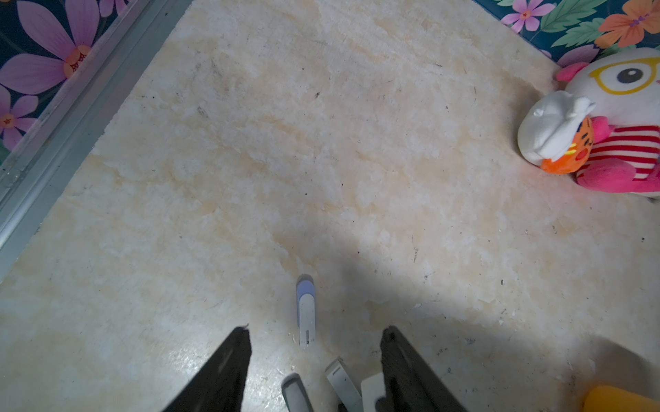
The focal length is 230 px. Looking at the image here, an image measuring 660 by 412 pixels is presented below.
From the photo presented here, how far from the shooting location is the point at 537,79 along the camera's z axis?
371mm

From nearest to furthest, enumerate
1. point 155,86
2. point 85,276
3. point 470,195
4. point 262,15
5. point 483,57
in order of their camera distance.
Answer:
point 85,276 → point 155,86 → point 262,15 → point 470,195 → point 483,57

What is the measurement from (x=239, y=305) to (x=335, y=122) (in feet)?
0.698

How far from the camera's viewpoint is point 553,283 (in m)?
0.316

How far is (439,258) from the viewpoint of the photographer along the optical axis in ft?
0.919

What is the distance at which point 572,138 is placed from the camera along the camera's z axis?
280 millimetres

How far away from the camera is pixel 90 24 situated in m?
0.245

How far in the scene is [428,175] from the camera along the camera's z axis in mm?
294

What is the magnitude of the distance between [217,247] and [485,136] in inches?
14.62

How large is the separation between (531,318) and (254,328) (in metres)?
0.347

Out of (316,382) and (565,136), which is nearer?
(316,382)

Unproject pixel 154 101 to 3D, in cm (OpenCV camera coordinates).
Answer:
(-16.8, -10.0, 23.3)

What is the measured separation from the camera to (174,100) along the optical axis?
23.7 cm

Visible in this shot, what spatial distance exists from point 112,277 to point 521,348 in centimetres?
45.7

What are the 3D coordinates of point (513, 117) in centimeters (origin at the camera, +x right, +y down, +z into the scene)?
(28.8, -12.5, 34.5)

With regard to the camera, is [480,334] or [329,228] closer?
[329,228]

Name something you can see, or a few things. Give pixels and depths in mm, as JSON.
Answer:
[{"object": "aluminium frame rail", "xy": [54, 125], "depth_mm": 232}]

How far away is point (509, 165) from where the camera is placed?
1.077ft
